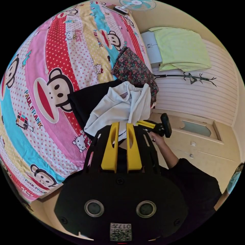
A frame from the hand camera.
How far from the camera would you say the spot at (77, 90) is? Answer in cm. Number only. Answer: 31.7
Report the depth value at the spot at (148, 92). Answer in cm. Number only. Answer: 55.5
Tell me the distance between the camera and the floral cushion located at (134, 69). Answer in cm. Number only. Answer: 52.8
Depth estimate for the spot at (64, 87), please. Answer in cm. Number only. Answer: 26.4
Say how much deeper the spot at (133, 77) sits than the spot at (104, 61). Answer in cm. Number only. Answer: 18.3
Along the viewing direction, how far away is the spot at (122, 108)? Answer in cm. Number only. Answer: 48.1
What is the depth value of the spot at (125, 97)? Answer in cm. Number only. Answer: 48.3
